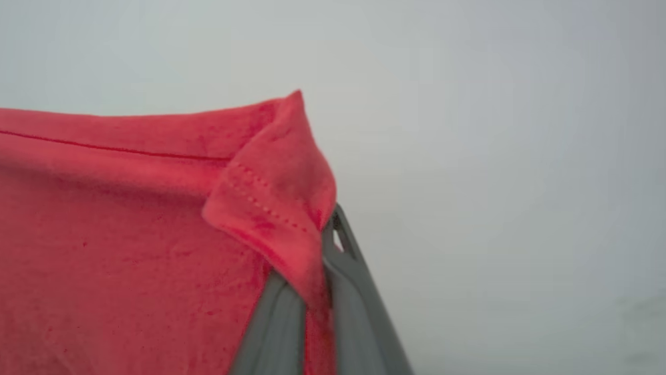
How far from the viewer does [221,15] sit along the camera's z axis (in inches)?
18.65

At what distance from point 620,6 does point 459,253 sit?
0.358 metres

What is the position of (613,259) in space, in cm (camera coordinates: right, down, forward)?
(38.3, 9.8, 45.2)

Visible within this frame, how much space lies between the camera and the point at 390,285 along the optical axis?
1.748 ft

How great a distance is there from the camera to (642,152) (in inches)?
16.20

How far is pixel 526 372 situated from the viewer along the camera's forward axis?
0.530m

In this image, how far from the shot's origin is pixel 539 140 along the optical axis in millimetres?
434

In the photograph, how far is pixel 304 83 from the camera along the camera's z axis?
47.6 centimetres

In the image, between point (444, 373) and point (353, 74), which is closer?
point (353, 74)

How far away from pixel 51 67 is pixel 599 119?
86.5 centimetres

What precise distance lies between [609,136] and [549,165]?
0.074 meters

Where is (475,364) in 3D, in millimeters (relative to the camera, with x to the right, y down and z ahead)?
(236, 293, 544)

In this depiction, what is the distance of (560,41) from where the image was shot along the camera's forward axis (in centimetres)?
40.3

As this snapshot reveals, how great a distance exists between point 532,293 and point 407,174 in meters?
0.257

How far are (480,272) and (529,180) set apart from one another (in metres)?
0.151

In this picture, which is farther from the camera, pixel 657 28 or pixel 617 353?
pixel 617 353

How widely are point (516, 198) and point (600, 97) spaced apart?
0.511 ft

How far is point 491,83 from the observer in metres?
0.429

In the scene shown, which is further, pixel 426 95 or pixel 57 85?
pixel 57 85

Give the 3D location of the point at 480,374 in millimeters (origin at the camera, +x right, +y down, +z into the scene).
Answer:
(246, 312, 548)

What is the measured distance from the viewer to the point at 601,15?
387 millimetres
